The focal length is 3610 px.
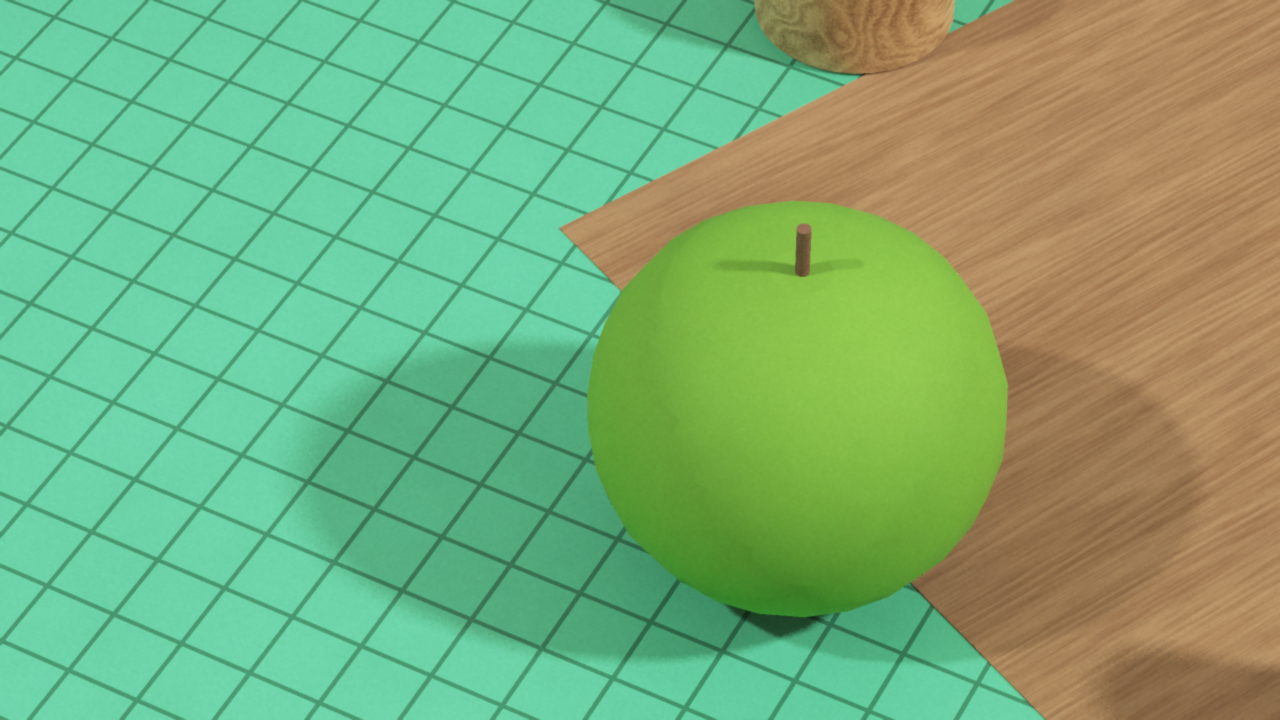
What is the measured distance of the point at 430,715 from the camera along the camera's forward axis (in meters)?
0.62

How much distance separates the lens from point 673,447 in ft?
1.96

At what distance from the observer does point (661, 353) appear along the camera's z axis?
60.2 centimetres

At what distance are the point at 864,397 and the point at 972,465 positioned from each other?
0.03 metres

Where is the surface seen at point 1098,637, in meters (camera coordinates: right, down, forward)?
(0.081, 0.049, 0.634)

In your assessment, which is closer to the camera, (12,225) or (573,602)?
(573,602)

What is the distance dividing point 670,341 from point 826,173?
0.404 ft

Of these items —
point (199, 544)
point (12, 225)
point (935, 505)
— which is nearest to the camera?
point (935, 505)

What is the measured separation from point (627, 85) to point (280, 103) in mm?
70

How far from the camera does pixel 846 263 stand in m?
0.60

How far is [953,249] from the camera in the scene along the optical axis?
70.0 centimetres

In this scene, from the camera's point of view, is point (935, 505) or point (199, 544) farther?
point (199, 544)

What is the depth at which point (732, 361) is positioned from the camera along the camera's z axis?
23.41 inches

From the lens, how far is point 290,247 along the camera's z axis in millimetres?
702

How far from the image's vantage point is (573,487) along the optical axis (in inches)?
25.96

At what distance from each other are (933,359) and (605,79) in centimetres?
15.7

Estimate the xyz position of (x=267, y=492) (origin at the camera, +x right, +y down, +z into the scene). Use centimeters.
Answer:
(-6.8, 2.4, 65.9)

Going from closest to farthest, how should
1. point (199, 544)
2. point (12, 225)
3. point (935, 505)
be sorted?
point (935, 505) < point (199, 544) < point (12, 225)

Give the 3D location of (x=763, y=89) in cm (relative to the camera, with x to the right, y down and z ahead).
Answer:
(2.5, -5.5, 73.2)

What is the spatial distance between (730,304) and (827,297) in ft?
0.05

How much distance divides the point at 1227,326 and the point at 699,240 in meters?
0.12

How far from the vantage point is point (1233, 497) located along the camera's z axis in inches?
25.85
